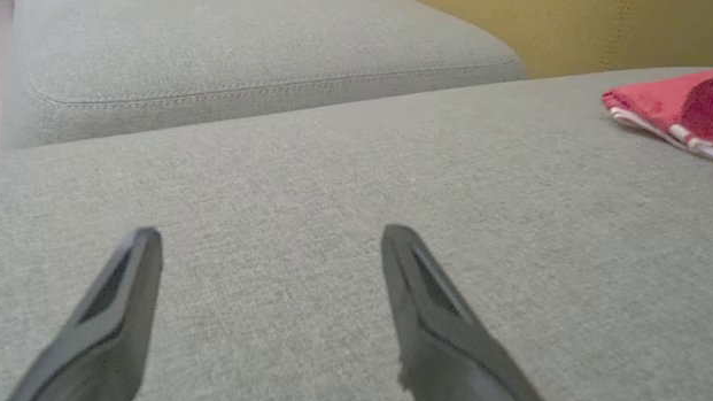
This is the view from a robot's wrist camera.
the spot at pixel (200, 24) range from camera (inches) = 21.5
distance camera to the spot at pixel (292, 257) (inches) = 7.4
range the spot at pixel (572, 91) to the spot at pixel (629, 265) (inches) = 9.3
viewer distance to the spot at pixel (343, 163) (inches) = 10.1
